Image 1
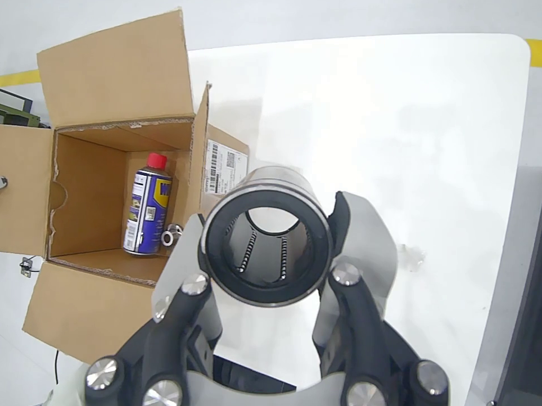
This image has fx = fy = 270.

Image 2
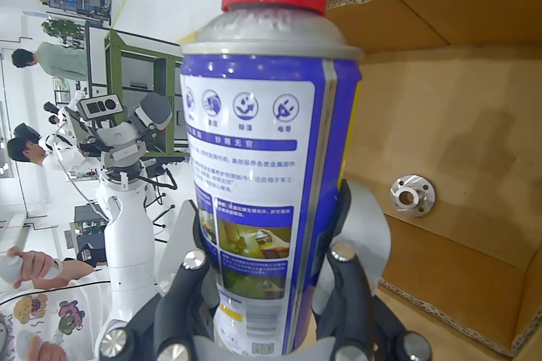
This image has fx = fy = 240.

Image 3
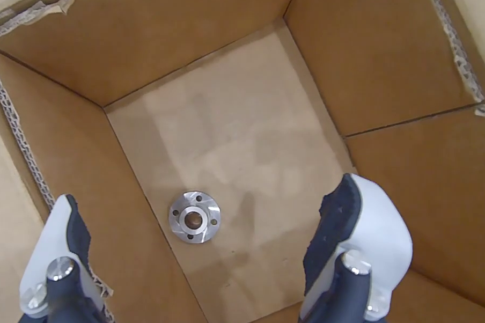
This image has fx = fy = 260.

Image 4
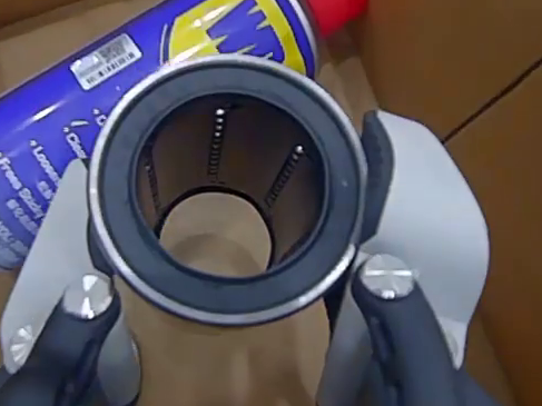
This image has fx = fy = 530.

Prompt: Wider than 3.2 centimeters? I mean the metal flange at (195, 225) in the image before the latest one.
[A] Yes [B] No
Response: [A] Yes

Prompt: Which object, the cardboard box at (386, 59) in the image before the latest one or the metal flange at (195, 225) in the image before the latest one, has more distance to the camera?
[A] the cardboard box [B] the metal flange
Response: [B] the metal flange

